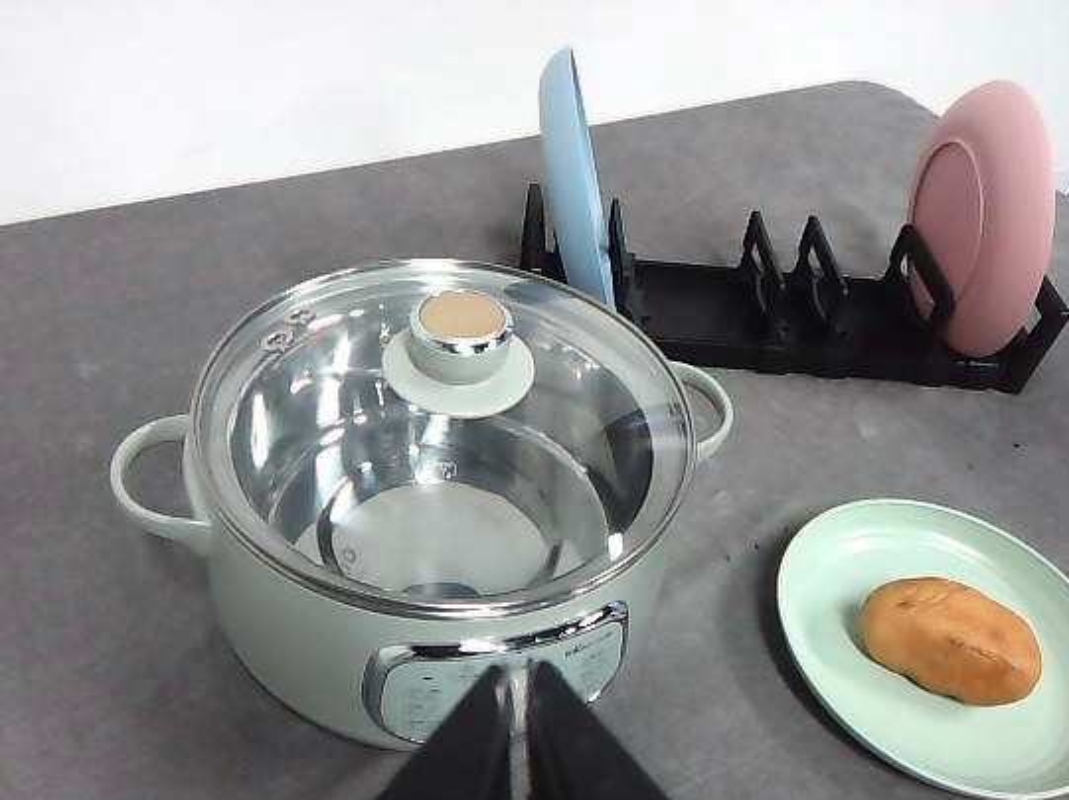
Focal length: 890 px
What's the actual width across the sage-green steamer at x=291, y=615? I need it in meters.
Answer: 0.246
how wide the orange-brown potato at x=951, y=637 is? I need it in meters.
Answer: 0.062
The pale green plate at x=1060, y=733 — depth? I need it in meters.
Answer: 0.507
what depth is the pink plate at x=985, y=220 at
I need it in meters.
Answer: 0.614
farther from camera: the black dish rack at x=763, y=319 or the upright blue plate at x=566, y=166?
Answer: black dish rack
